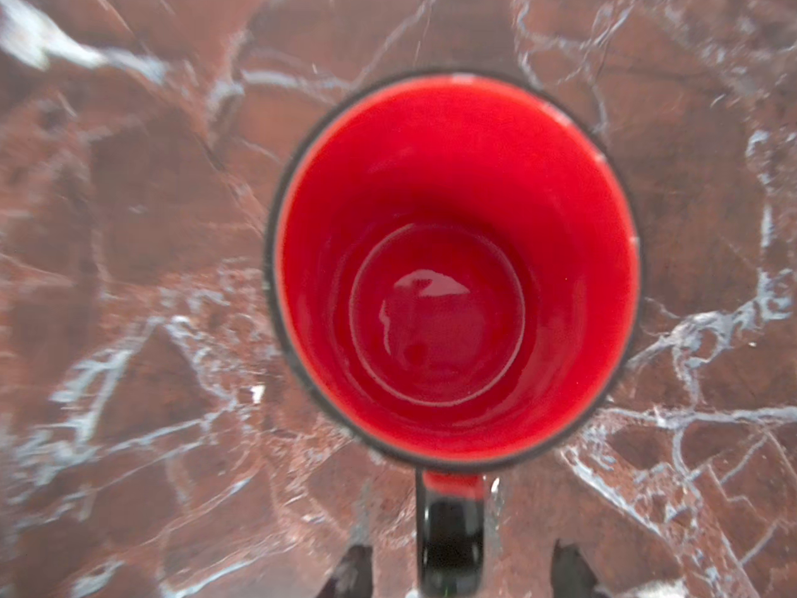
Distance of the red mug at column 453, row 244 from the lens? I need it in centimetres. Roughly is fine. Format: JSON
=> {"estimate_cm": 17}
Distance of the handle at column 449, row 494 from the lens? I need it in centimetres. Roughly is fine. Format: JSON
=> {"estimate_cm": 10}
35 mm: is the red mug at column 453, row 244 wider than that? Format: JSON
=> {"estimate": true}
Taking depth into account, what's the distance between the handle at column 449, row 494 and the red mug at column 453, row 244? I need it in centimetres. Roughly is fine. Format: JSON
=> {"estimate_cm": 10}
